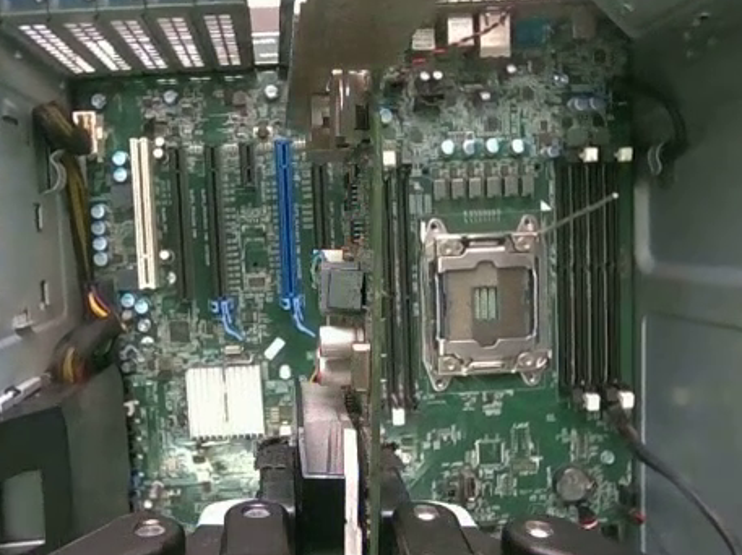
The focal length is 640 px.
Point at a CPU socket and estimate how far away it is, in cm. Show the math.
Location: (484, 302)
Endpoints: (481, 234), (486, 373)
Span in the image = √((486 − 481)² + (373 − 234)²) = 139 px
Physical span ≈ 8.3 cm
Depth = focal length × physical span ÷ span in the image = 640 × 8.3 ÷ 139 = 38.2 cm
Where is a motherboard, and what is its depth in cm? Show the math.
Location: (244, 245)
Endpoints: (97, 289), (631, 271)
Span in the image = √((631 − 97)² + (289 − 271)²) = 534 px
Physical span ≈ 31.7 cm
Depth = focal length × physical span ÷ span in the image = 640 × 31.7 ÷ 534 = 38.0 cm
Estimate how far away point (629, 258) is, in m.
0.381
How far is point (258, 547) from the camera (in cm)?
9.7
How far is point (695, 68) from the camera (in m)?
0.318
